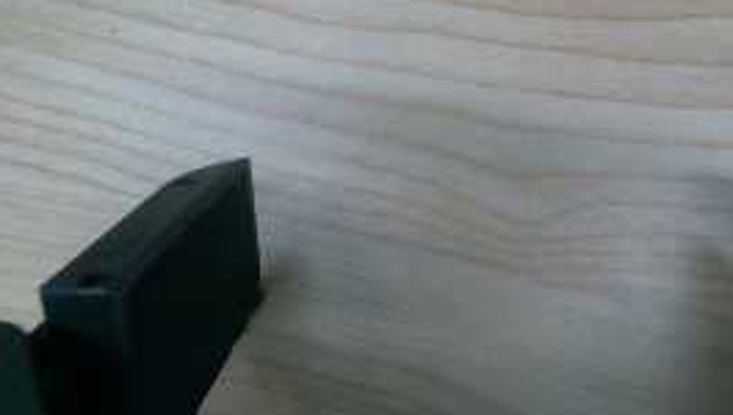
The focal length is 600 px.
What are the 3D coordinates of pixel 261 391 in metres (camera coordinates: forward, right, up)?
(0.098, -0.016, -0.028)

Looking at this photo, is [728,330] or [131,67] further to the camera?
[131,67]

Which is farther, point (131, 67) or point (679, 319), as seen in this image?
point (131, 67)

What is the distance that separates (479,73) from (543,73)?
0.013 meters

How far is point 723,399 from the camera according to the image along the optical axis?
8.8 centimetres

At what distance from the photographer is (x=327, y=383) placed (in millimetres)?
97

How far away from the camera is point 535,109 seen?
11.3 cm

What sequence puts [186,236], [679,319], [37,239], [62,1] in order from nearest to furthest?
[186,236] < [679,319] < [37,239] < [62,1]

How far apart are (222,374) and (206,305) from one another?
0.027 m

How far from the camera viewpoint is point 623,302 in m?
0.096

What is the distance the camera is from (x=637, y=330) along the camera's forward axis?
3.71 inches

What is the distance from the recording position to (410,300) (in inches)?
3.98

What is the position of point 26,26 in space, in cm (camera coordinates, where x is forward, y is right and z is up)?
(13.6, -7.2, 3.9)

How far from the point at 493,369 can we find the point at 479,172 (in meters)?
0.035

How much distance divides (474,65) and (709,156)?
0.048 meters

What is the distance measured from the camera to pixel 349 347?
99 mm

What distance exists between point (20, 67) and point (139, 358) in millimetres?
93

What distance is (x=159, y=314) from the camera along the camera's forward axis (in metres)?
0.069

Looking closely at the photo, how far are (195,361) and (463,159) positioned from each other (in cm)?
5.8

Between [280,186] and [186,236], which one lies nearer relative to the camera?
[186,236]

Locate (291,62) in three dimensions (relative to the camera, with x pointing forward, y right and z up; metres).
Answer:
(0.124, -0.015, 0.030)

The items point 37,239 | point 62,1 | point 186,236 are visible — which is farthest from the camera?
point 62,1

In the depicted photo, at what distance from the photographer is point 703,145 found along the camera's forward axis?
106 mm
